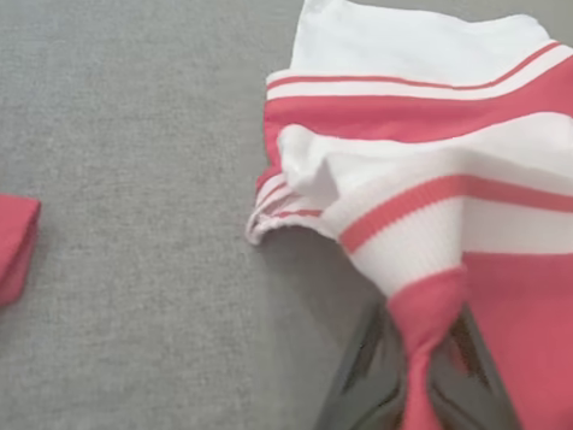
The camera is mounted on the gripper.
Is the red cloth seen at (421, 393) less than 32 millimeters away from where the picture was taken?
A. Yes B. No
B
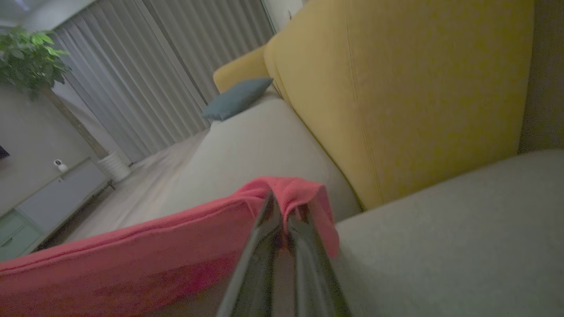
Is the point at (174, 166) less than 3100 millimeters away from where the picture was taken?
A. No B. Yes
B
